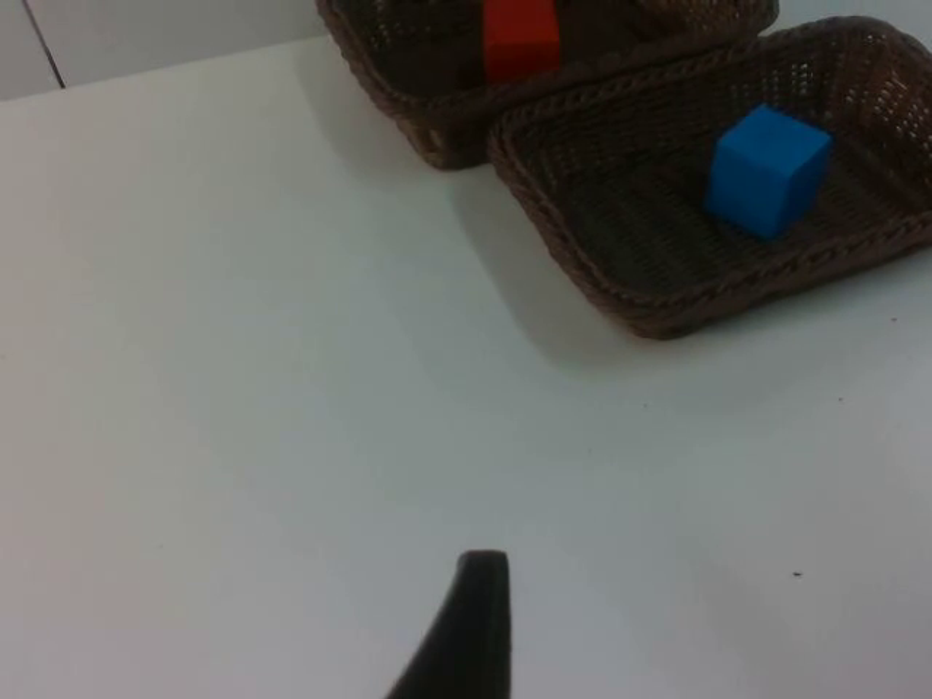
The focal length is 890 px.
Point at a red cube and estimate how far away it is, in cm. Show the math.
Position in the image: (522, 29)
Opposite edges: (484, 41), (558, 41)
Size in the image = 558 - 484 = 74 px
Physical size ~ 4.9 cm
Distance from the camera = focal length * physical size / size in the image = 890 * 4.9 / 74 = 58.9 cm
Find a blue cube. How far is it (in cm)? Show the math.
Position in the image: (772, 159)
Opposite edges: (742, 227), (790, 116)
Size in the image = sqrt((790 - 742)**2 + (227 - 116)**2) = 121 px
Physical size ~ 7.0 cm
Distance from the camera = focal length * physical size / size in the image = 890 * 7.0 / 121 = 51.5 cm
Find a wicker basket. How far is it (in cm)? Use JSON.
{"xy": [606, 174], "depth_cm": 58.8}
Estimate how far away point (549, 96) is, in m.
0.567
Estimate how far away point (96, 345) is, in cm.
52.9
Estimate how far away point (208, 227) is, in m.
0.594
